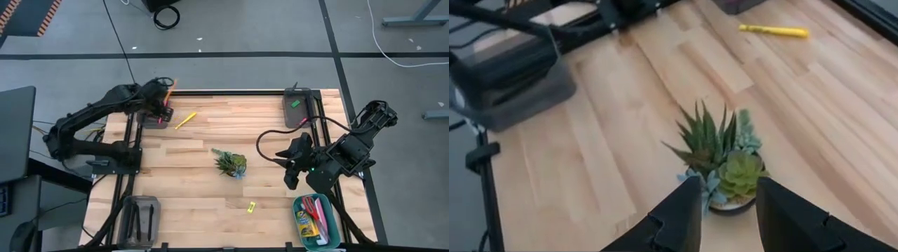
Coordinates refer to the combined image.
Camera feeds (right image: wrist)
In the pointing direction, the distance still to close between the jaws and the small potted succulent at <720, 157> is 249 millimetres.
